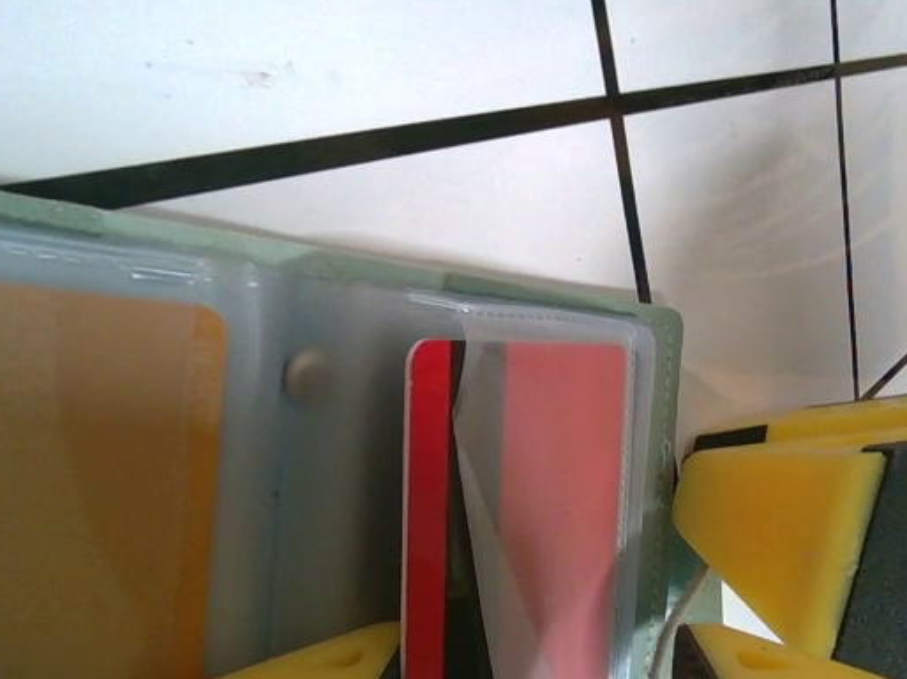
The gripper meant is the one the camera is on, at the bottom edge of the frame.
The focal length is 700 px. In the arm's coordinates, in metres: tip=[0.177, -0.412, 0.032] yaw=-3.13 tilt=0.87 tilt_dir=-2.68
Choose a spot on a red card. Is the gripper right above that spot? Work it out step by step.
Red card: pixel (569, 537)
Where the gripper would land: (522, 642)
Error right in the image ≈ 0.012 m
Error up in the image ≈ 0.012 m
Image right, in the arm's axes = (cos(yaw), sin(yaw)) = (cos(-3.13), sin(-3.13)) = (-1.000, -0.012)
Image up, in the arm's axes = (-sin(yaw), cos(yaw)) = (0.012, -1.000)
Move = error right × image right + error up × image up = 0.012 × (-1.000, -0.012) + 0.012 × (0.012, -1.000) = (-0.012, -0.012) m
Target = tip + move = (0.177, -0.412) + (-0.012, -0.012) = (0.165, -0.424) m
Distance to move = √((-0.012)² + (-0.012)²) = 0.017 m
Lined up (within 0.02 m)? 0.017 < 0.02, so yes
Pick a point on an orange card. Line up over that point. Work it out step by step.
Orange card: pixel (87, 505)
Where the gripper would land: (522, 642)
Error right in the image ≈ -0.048 m
Error up in the image ≈ 0.027 m
Image right, in the arm's axes = (cos(yaw), sin(yaw)) = (cos(-3.13), sin(-3.13)) = (-1.000, -0.012)
Image up, in the arm's axes = (-sin(yaw), cos(yaw)) = (0.012, -1.000)
Move = error right × image right + error up × image up = -0.048 × (-1.000, -0.012) + 0.027 × (0.012, -1.000) = (0.048, -0.026) m
Target = tip + move = (0.177, -0.412) + (0.048, -0.026) = (0.225, -0.438) m
Distance to move = √(0.048² + (-0.026)²) = 0.055 m
Lined up to begin with (within 0.02 m)? 0.055 ≥ 0.02, so no
